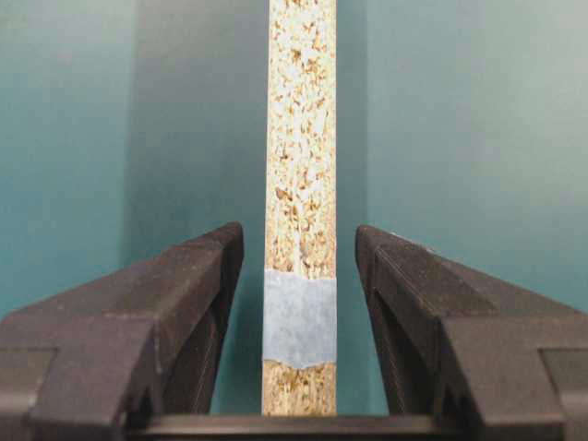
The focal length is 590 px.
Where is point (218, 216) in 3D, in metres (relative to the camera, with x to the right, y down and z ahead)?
(-0.009, 0.000, 0.067)

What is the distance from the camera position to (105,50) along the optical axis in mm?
67

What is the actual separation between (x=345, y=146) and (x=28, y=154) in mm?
36

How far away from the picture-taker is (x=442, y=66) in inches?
2.68

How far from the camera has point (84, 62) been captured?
6.6 cm

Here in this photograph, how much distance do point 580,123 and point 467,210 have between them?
16 millimetres

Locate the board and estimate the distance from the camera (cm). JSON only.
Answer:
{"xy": [301, 137], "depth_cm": 4.8}

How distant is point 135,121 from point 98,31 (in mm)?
11

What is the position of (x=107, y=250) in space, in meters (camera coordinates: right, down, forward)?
(-0.021, 0.003, 0.065)

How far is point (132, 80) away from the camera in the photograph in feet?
0.219

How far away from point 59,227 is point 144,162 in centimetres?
1.2

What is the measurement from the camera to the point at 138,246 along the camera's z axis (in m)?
0.066

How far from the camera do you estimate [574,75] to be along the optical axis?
67mm

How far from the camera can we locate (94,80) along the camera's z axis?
6.6cm

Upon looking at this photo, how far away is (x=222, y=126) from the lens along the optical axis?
0.220 feet
